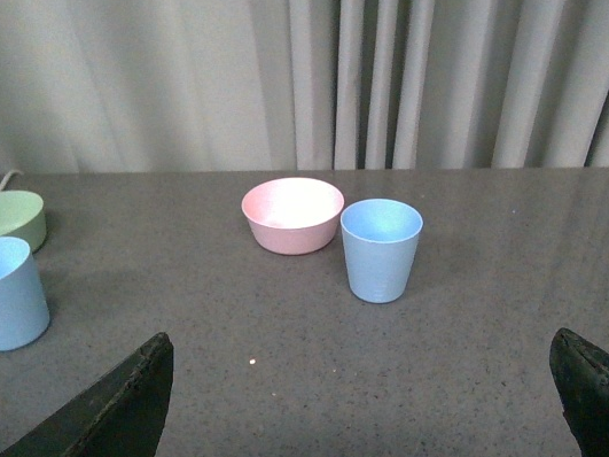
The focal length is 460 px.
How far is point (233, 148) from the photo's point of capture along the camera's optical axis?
0.70 meters

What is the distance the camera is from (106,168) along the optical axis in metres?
0.74

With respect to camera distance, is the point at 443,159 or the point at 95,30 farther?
the point at 443,159

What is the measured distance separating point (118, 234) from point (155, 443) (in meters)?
0.52

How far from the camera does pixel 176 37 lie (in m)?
0.62

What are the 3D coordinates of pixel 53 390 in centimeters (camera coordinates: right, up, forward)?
(-20.3, -13.1, 37.1)

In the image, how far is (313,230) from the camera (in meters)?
0.49

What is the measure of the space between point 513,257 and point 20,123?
72.6cm

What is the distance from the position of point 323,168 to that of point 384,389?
16.55 inches

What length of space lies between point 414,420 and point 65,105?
64.6 centimetres

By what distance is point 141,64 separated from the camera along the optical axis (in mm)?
650

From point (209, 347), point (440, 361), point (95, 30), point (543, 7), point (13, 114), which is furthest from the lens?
point (13, 114)

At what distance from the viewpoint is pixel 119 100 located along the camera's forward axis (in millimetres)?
674

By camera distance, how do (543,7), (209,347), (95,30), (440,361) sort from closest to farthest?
(440,361) → (209,347) → (543,7) → (95,30)

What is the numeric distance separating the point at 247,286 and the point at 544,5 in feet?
1.66

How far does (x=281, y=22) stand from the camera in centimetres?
59.7

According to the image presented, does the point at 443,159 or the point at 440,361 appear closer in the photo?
the point at 440,361

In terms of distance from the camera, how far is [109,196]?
2.148 ft

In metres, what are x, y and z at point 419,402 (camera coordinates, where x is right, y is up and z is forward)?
(0.089, -0.134, 0.345)

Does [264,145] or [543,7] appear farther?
[264,145]

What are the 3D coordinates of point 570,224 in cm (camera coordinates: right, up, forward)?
(33.2, 0.5, 55.4)

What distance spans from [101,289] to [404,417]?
12.92 inches

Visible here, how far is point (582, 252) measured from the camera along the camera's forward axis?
1.653ft
